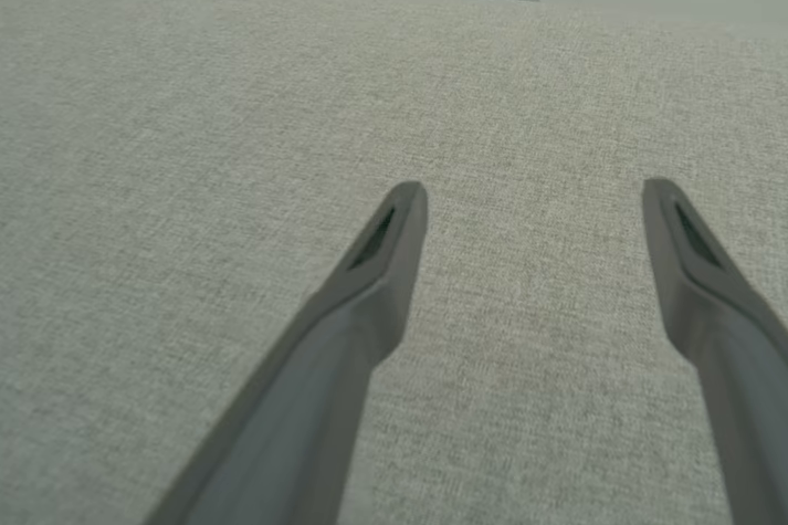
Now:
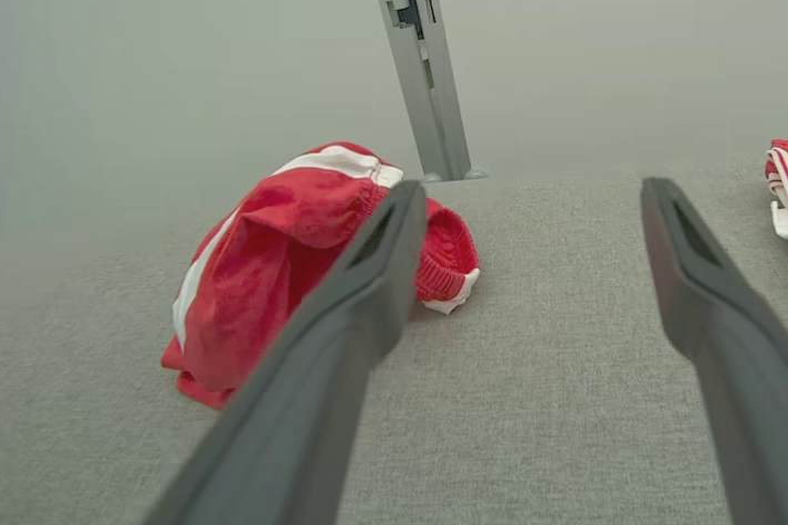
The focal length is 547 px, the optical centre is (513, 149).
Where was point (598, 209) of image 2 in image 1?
[682, 88]
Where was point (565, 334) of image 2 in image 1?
[574, 316]
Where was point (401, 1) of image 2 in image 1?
out of view
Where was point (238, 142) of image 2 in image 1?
out of view
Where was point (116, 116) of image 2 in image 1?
out of view
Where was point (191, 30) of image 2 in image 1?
out of view
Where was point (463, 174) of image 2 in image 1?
out of view
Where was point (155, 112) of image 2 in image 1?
out of view
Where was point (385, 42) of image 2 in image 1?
out of view
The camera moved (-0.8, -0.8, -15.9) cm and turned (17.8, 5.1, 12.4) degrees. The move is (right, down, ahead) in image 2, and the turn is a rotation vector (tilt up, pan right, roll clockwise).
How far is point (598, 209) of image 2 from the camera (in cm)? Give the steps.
Match in image 1: (682, 88)
Lens distortion: small
Without the rotation = (682, 88) rotated by (-17.8, -5.1, -12.4) degrees = (632, 228)
Shift in x = 632 - 598 = 34 px
Pixels from centre = 632 - 513 = 119 px
Depth = (focal length × move right - pixels from centre × move ahead) / shift = (547 × (-0.8) - 119 × (-15.9)) / 34 = (-437.6 - (-1892.1)) / 34 = 1454.5 / 34 = 42.8 cm
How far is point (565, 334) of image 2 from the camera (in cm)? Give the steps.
Match in image 1: (574, 316)
Lens distortion: small
Without the rotation = (574, 316) rotated by (-17.8, -5.1, -12.4) degrees = (590, 509)
Shift in y = 509 - 334 = 175 px
Pixels from centre = 509 - 149 = 360 px
Depth = (focal length × move down - pixels from centre × move ahead) / shift = (547 × (-0.8) - 360 × (-15.9)) / 175 = (-437.6 - (-5724)) / 175 = 5286.4 / 175 = 30.2 cm
